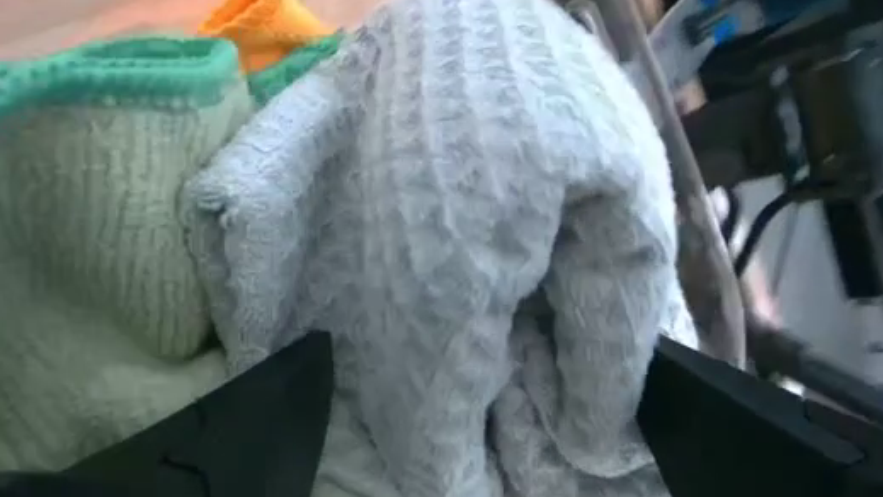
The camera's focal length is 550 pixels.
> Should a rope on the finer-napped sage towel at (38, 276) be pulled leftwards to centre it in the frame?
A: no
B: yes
A: no
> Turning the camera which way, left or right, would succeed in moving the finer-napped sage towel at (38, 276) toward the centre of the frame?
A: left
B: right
A: left
